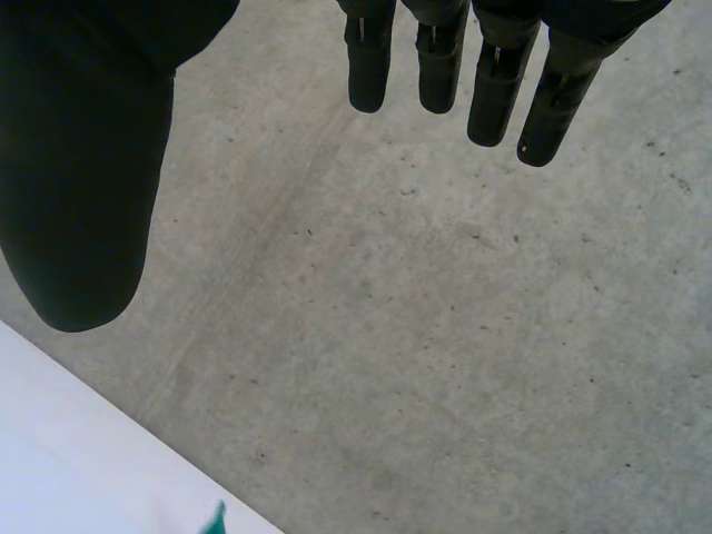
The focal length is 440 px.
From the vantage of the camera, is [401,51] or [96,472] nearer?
[96,472]

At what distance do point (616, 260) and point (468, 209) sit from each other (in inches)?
9.52

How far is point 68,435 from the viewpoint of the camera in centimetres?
60.8

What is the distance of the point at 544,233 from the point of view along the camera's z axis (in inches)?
27.49

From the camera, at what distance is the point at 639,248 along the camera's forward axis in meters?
0.680

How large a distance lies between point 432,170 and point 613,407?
0.462 m

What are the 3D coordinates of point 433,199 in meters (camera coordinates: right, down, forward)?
(0.133, -0.105, 0.722)

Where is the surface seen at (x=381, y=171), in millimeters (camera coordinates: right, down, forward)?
(48, -153, 735)

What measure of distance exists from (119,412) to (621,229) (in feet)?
2.851

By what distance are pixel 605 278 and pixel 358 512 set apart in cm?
53.3

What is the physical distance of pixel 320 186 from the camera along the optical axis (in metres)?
0.743

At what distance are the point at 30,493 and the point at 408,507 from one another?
50.3 cm

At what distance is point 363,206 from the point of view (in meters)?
0.733

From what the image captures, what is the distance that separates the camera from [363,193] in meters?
0.735

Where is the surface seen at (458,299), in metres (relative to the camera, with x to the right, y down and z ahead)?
(0.171, 0.058, 0.702)

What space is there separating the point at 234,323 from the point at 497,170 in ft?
1.652

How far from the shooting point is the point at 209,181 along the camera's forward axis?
0.763 meters

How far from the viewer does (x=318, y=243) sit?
734 millimetres

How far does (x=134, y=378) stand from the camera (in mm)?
740
